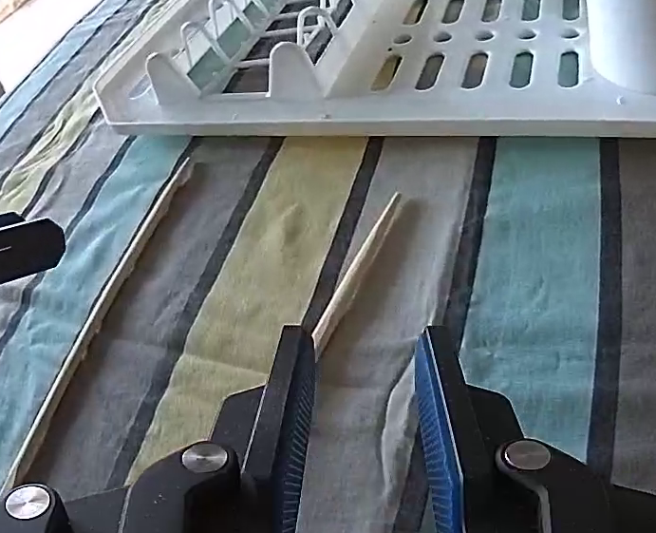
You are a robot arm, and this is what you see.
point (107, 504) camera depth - 0.074 m
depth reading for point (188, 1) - 0.409 m
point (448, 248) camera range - 0.209 m
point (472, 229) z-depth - 0.211 m
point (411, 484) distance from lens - 0.162 m
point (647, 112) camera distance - 0.201 m
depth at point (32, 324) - 0.253 m
